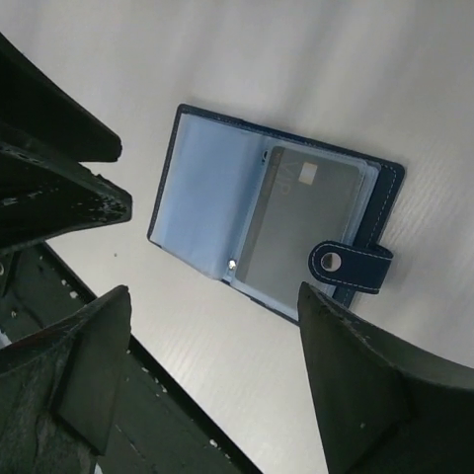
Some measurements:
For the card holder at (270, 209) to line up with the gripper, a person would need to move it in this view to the left.
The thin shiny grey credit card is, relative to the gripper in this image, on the right.
